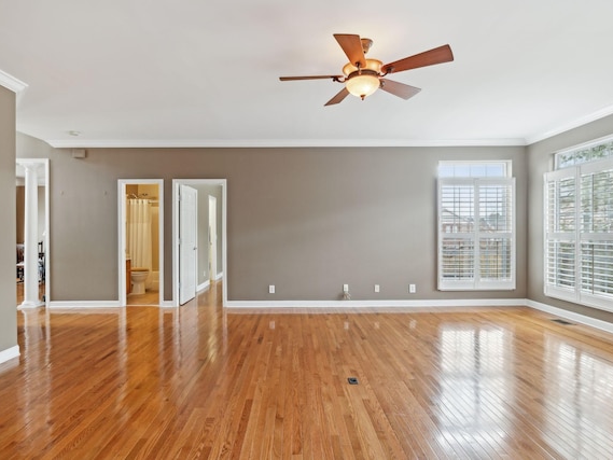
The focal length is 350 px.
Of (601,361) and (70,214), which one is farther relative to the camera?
(70,214)

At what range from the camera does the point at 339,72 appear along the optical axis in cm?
328

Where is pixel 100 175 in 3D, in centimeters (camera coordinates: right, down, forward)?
(-336, -90, 556)

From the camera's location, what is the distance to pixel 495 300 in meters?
5.84

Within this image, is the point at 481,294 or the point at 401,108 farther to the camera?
the point at 481,294

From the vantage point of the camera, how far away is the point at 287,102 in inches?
156

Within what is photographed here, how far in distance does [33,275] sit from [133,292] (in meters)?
1.75

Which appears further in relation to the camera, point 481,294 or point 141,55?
point 481,294

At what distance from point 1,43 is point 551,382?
16.8ft

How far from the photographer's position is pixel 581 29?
8.61 feet

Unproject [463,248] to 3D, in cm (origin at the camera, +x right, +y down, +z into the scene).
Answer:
(252, 30, 573)

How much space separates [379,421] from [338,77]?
2.49 meters

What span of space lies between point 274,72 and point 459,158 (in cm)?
389

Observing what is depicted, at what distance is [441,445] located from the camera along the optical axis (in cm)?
204

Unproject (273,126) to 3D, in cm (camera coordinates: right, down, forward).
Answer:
(-48, -146, 490)

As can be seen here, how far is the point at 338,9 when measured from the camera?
2310 mm

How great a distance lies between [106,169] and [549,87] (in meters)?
6.09

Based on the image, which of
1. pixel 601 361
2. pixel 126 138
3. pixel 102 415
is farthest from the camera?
pixel 126 138

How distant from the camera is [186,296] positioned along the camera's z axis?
593cm

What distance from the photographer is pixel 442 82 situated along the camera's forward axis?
3498 millimetres

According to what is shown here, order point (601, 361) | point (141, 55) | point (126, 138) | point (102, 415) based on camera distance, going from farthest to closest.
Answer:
point (126, 138), point (601, 361), point (141, 55), point (102, 415)

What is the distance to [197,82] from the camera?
3.39 meters

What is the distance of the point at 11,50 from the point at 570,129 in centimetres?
646
